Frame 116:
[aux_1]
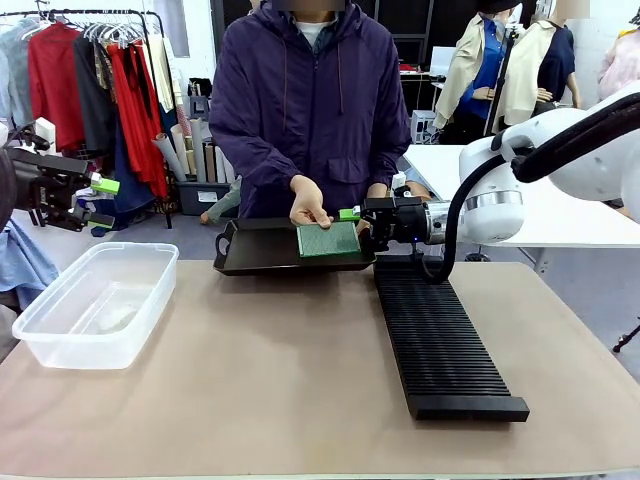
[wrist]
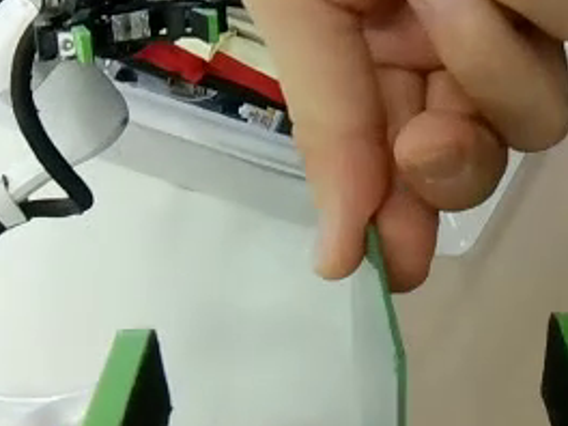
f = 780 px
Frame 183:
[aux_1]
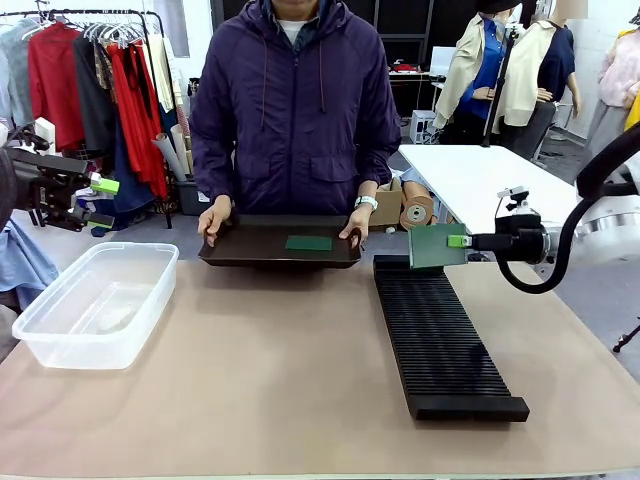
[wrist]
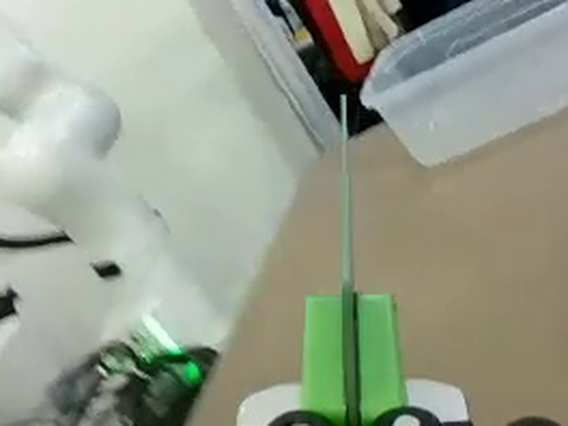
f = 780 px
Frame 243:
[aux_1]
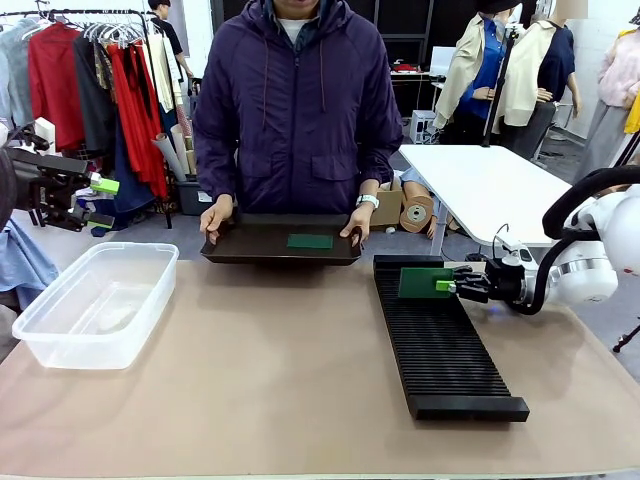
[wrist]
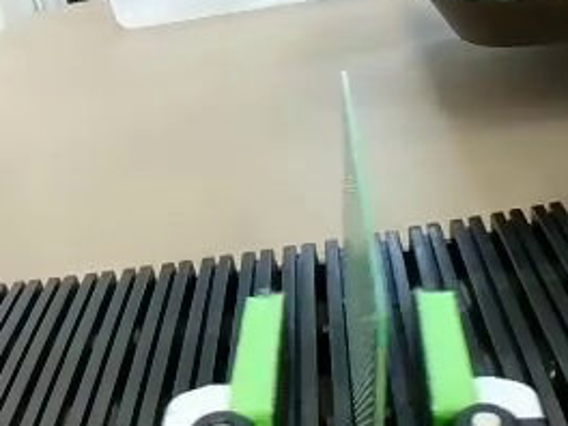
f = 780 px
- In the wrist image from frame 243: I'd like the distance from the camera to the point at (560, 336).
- Around 0.7 feet
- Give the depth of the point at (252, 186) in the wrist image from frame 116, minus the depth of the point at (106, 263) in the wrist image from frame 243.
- 5.5 feet
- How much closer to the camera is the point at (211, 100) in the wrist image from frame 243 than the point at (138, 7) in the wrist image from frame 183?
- 4.8 feet
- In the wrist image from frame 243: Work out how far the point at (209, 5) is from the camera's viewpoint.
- Around 2.5 feet
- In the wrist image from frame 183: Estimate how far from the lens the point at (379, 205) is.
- Around 2.6 feet
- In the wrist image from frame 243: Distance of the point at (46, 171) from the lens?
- Around 1.5 feet
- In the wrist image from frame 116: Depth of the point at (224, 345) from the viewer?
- Around 6.7 feet
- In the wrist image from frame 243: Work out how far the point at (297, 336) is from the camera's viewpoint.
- Around 0.8 feet
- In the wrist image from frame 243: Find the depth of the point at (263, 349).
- Around 0.4 feet
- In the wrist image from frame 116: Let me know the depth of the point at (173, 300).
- Around 6.5 feet
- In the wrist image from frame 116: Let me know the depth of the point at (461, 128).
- Around 0.6 feet
